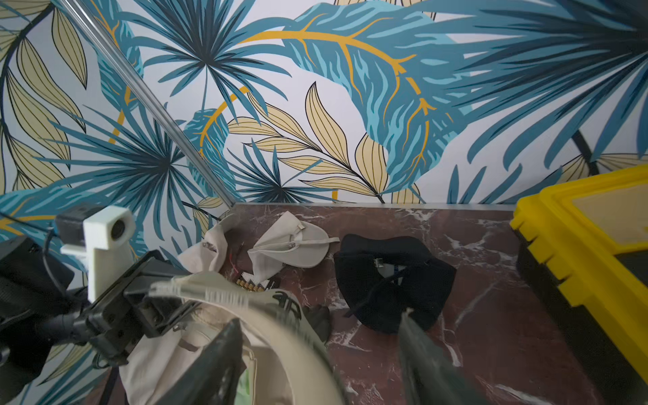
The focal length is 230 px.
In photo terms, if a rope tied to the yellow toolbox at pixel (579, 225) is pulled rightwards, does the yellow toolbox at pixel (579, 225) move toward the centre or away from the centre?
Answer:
away from the centre
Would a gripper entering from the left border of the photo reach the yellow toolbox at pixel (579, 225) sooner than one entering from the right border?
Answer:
no
